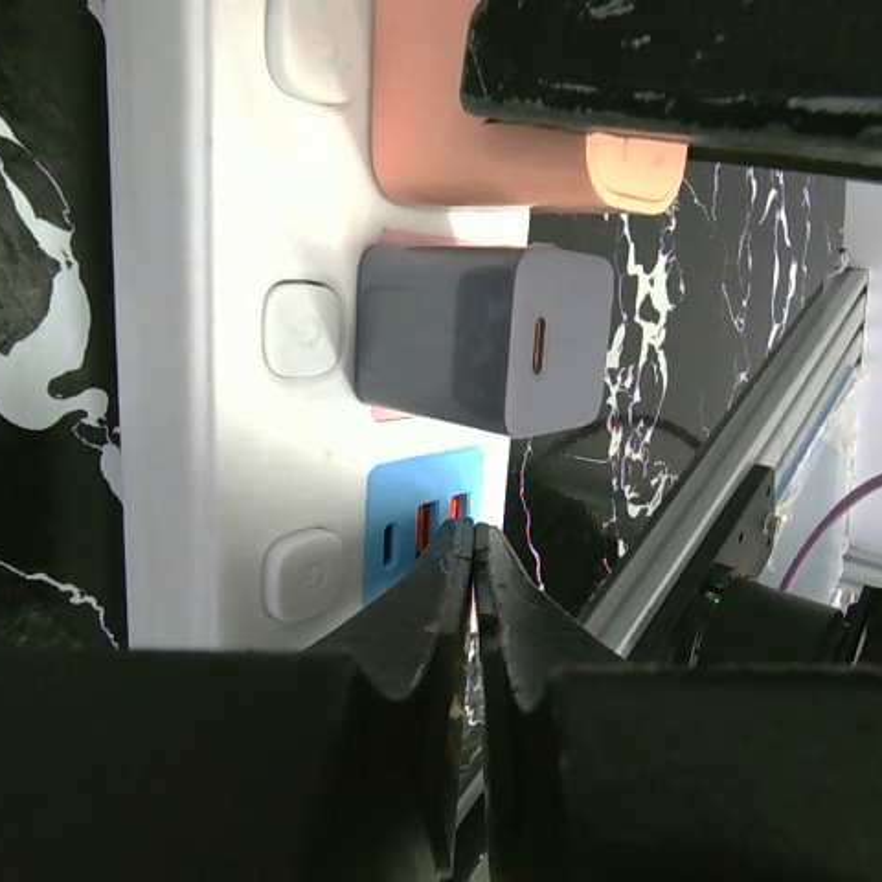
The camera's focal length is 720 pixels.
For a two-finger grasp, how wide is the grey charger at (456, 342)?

About 2.6 cm

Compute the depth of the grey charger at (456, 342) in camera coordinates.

About 10.8 cm

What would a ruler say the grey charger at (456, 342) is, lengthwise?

About 4.2 cm

